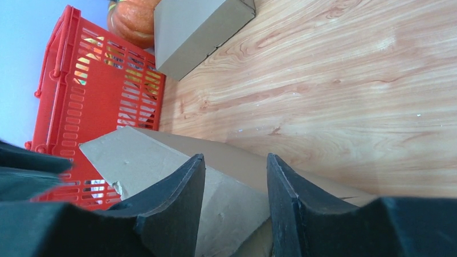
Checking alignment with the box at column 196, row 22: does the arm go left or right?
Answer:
Left.
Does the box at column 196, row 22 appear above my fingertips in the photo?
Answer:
Yes.
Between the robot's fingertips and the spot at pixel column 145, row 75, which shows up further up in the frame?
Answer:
The spot at pixel column 145, row 75.
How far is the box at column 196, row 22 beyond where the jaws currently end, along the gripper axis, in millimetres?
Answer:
374 millimetres.
